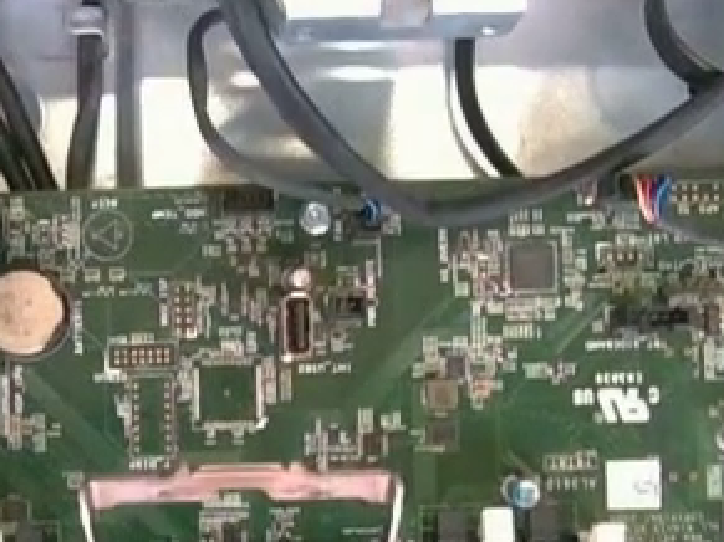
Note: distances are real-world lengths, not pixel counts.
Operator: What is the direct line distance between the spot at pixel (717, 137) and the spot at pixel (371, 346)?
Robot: 4.1 inches
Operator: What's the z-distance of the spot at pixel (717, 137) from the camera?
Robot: 10.7 inches
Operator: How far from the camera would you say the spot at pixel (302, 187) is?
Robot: 9.5 inches
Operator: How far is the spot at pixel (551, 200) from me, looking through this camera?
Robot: 9.9 inches
